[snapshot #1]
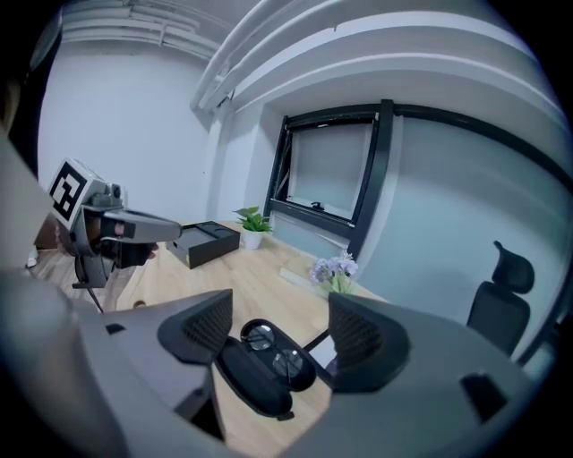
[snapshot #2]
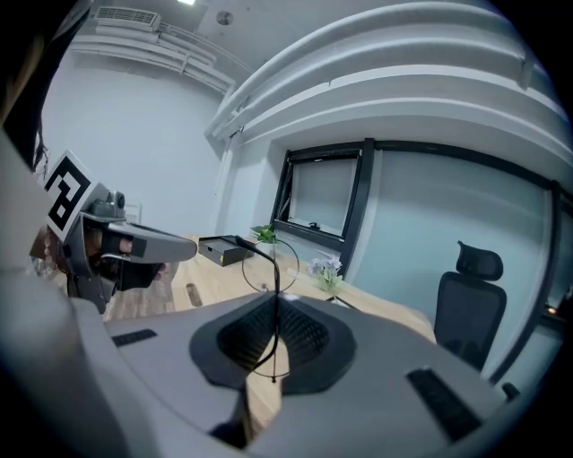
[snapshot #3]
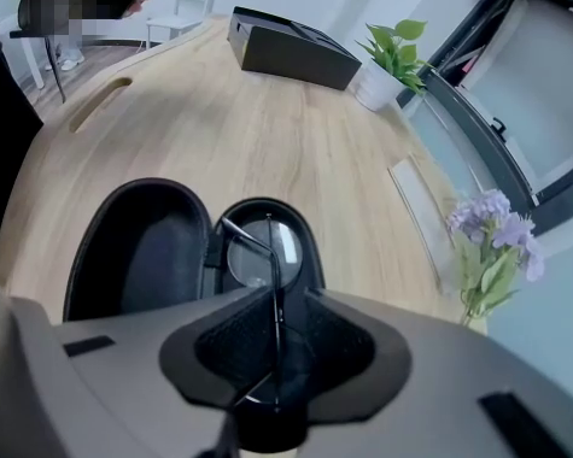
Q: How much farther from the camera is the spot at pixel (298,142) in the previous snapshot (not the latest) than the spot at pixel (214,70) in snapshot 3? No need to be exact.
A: 103 centimetres
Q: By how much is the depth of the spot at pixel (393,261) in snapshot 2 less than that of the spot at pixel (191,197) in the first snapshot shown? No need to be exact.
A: 84 centimetres
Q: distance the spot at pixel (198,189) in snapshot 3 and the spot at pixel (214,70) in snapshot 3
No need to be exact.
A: Approximately 23 centimetres
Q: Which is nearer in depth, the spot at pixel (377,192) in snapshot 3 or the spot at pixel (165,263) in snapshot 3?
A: The spot at pixel (165,263) in snapshot 3
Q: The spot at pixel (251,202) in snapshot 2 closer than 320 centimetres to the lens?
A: Yes
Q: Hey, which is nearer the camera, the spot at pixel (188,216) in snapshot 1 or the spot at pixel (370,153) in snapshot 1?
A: The spot at pixel (370,153) in snapshot 1
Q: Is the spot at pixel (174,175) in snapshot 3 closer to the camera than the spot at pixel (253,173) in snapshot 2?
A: Yes
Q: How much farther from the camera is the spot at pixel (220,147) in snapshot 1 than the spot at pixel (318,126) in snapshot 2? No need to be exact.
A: 48 centimetres
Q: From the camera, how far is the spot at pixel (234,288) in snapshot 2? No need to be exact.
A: Approximately 44 centimetres
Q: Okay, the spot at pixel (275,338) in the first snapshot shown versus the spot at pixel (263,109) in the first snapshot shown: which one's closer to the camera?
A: The spot at pixel (275,338) in the first snapshot shown
